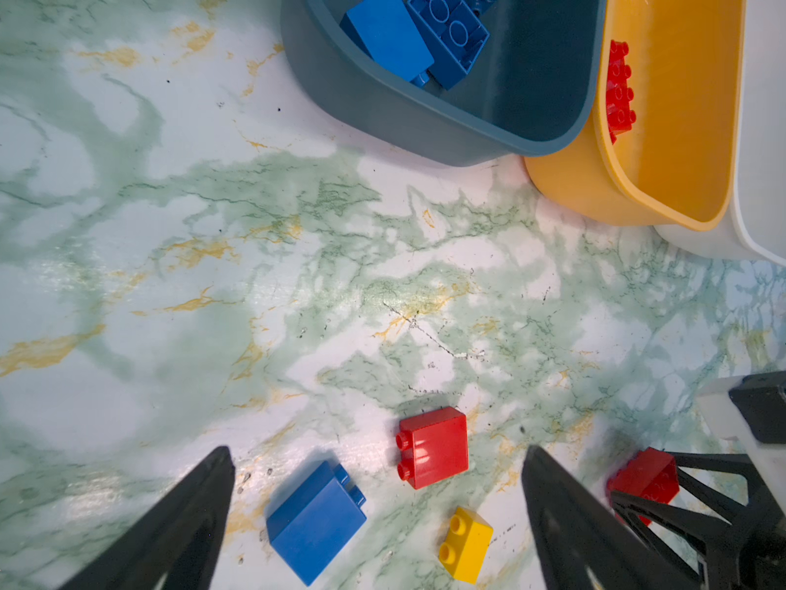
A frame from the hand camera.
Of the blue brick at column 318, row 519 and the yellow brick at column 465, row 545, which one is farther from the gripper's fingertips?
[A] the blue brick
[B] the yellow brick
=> B
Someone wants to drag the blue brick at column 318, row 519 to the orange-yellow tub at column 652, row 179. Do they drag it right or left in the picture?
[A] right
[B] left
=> A
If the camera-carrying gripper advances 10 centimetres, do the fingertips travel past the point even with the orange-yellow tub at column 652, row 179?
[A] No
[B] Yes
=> A
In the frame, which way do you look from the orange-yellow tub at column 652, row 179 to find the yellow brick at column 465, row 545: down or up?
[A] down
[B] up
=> A
